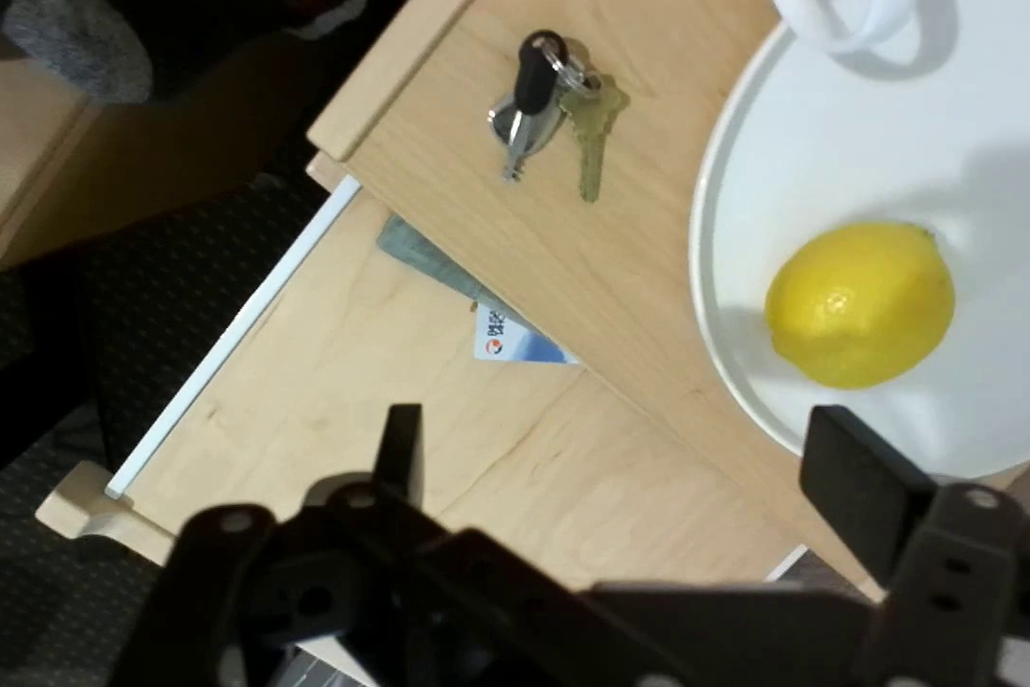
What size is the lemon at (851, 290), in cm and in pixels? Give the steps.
True size ≈ 6.6 cm
Endpoints: (825, 234), (893, 377)
Apparent size = √((893 − 825)² + (377 − 234)²) = 158 px
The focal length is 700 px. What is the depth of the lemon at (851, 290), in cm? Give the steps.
Depth = focal length × true size / apparent size = 700 × 6.6 / 158 = 29.2 cm
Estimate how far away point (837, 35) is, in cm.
29.3
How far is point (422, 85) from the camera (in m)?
0.297
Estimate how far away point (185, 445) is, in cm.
36.8
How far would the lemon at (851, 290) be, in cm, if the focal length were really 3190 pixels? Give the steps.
Depth = focal length × true size / apparent size = 3190 × 6.6 / 158 = 133.3 cm
